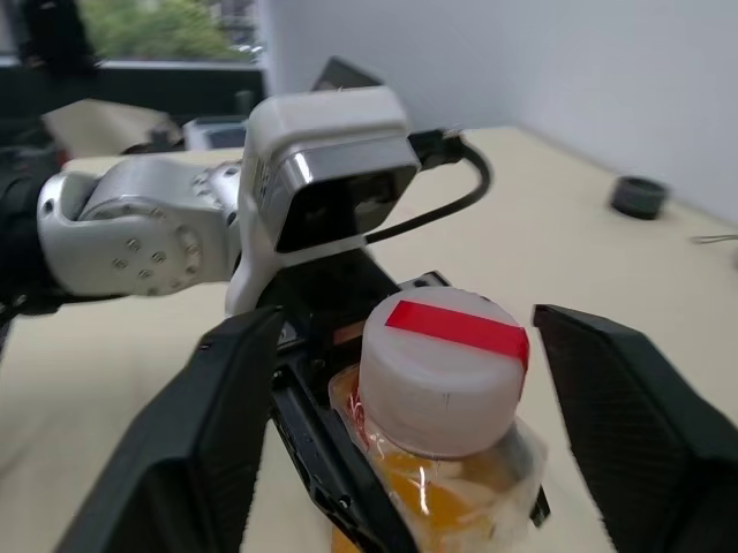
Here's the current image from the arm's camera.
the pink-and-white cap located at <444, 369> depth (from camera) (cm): 9.8
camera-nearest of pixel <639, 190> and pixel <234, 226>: pixel <234, 226>
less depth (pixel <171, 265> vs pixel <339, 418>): pixel <339, 418>
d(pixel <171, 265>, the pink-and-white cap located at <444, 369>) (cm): 15.7
